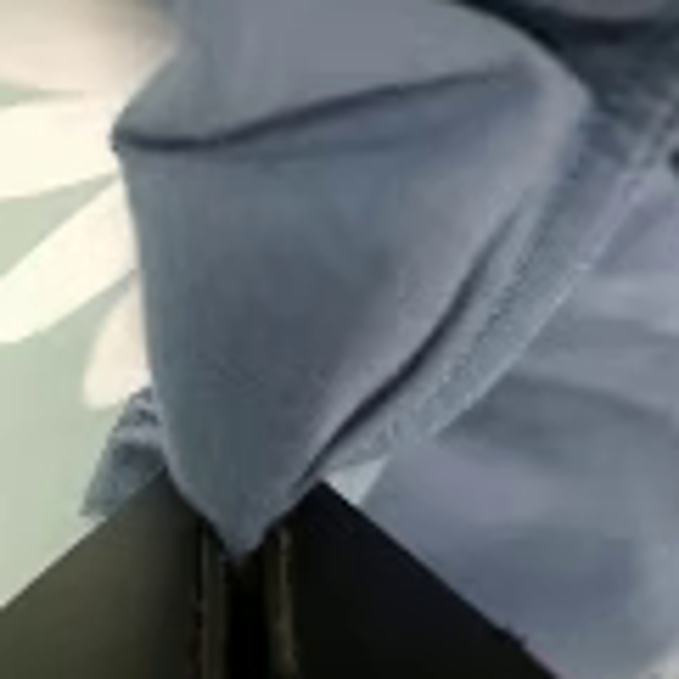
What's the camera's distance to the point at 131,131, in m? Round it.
0.17
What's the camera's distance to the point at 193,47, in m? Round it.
0.17
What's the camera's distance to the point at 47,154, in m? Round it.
0.17
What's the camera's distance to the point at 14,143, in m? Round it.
0.17
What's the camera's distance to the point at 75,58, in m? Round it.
0.17
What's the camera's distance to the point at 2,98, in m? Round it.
0.17
